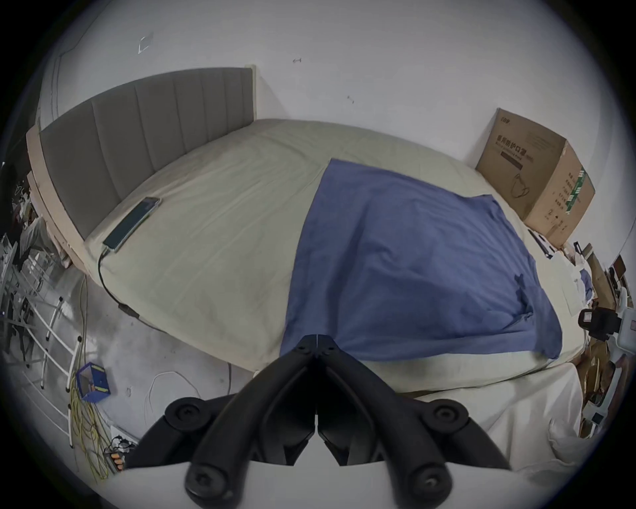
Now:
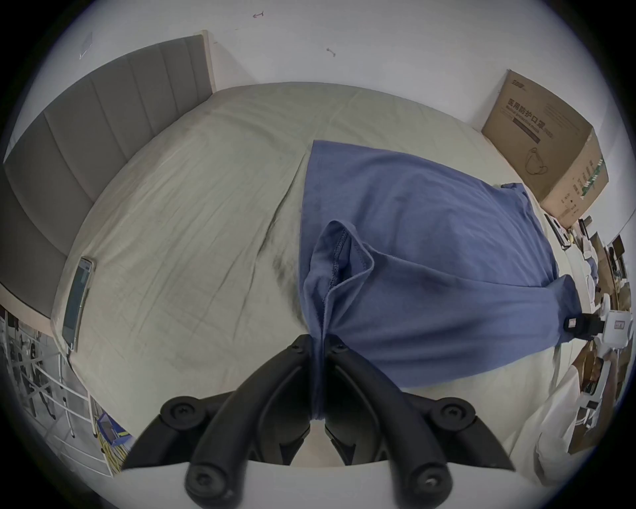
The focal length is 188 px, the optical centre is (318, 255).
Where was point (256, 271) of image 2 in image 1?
[291, 209]
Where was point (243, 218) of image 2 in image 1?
[286, 188]
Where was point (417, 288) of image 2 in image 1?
[386, 225]
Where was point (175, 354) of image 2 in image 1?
[227, 241]
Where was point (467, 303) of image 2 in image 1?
[423, 240]
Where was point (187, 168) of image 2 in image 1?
[245, 163]
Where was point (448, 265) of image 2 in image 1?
[409, 222]
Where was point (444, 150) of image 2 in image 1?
[427, 173]
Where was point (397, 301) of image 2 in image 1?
[372, 228]
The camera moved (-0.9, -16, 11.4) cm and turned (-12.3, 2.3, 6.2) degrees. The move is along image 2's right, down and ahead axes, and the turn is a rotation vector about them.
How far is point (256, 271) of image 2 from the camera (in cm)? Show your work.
In image 1: (291, 209)
Lens distortion: small
Without the rotation = (291, 209) rotated by (12.3, -2.3, -6.2) degrees = (273, 167)
Disparity in y = 167 − 271 = -104 px
Pixels from centre = 167 − 255 = -88 px
Depth = (focal length × move down − pixels from centre × move ahead) / disparity = (188 × (-16) − (-88) × 11.4) / (-104) = (-3008 − (-1003.2)) / (-104) = -2004.8 / (-104) = 19.3 cm
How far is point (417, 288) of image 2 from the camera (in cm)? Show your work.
In image 1: (386, 225)
Lens distortion: too large to triangulate
Depth by eye ≈ 17.5 cm
